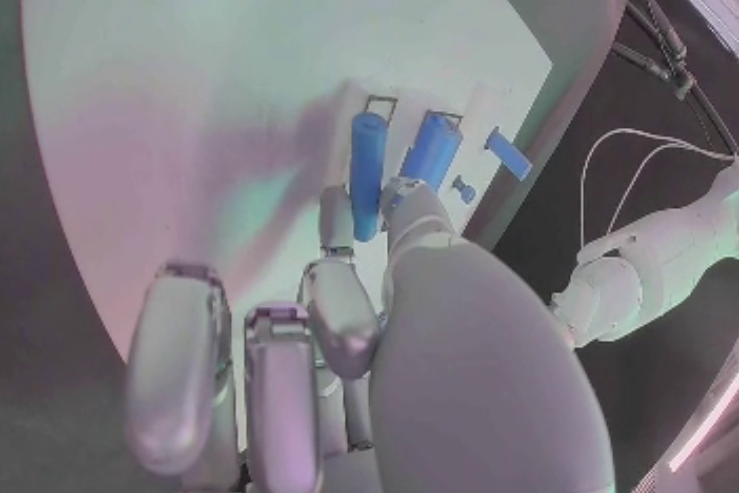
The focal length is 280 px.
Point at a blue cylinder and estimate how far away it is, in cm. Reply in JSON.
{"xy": [438, 137], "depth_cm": 13.9}
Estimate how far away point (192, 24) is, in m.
0.055
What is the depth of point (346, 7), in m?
0.087
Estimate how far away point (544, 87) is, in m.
0.288
